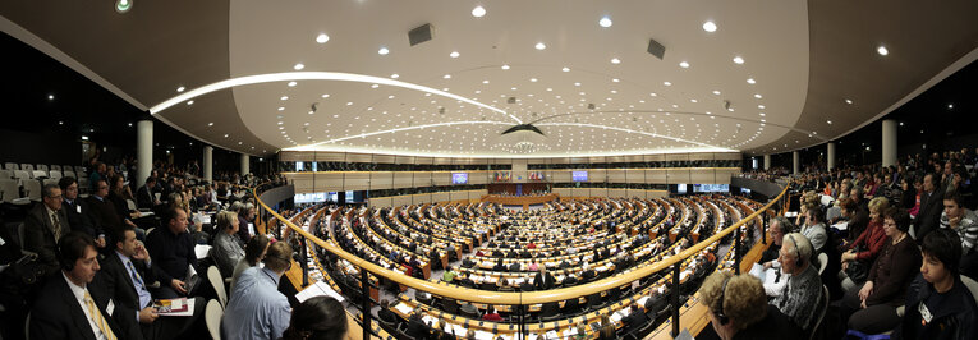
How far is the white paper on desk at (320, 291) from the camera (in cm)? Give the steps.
Edges: (295, 298), (345, 298)
Real span ≈ 33.9 cm
Apparent span = 345 − 295 = 50 px
Focal length ≈ 350 px
Distance from the camera = focal length × real span ÷ apparent span = 350 × 33.9 ÷ 50 = 237.3 cm
